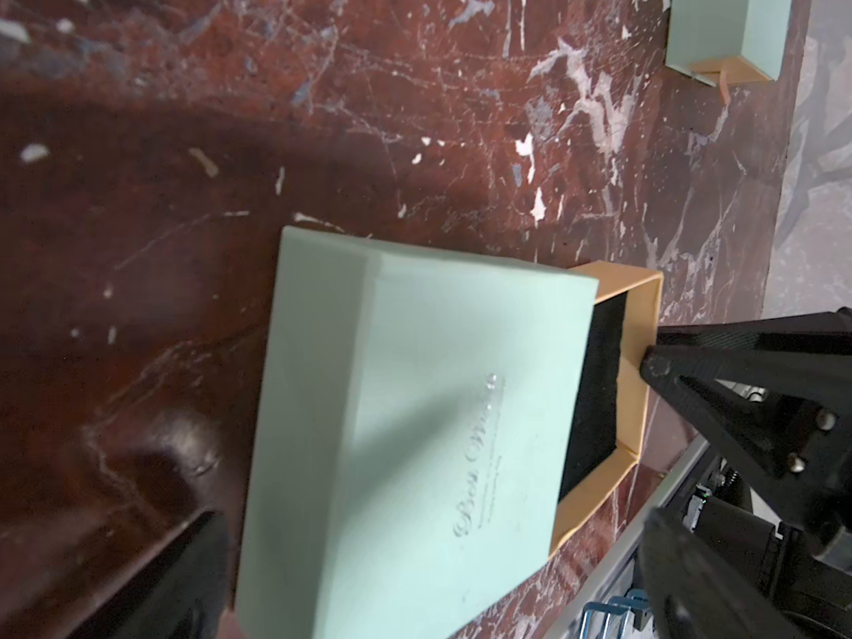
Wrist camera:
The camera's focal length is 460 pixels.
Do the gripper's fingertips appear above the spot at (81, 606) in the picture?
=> yes
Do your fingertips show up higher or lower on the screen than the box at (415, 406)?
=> lower
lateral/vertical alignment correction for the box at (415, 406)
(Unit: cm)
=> left: 0.4; up: 2.2
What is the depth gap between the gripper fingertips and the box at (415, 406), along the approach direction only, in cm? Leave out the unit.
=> 1.1
